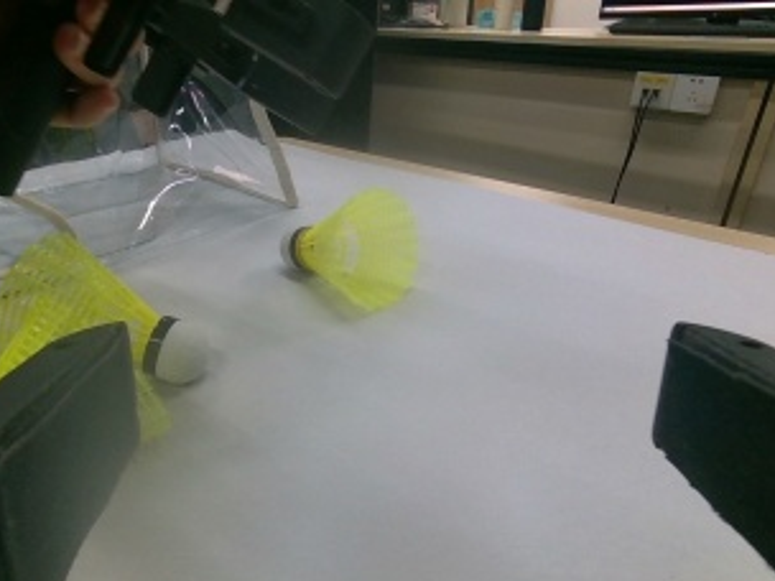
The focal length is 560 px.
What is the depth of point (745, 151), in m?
1.219
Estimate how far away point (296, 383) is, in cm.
24.2
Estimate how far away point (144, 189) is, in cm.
49.0
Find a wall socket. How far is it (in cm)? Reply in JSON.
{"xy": [676, 90], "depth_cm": 125.6}
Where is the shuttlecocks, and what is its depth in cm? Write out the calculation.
Position in the image: (355, 248)
Edge pixels: (332, 214), (410, 291)
Apparent size = sqrt((410 - 332)^2 + (291 - 214)^2) = 110 px
Physical size ≈ 6.1 cm
Depth = focal length * physical size / apparent size = 560 * 6.1 / 110 = 31.1 cm
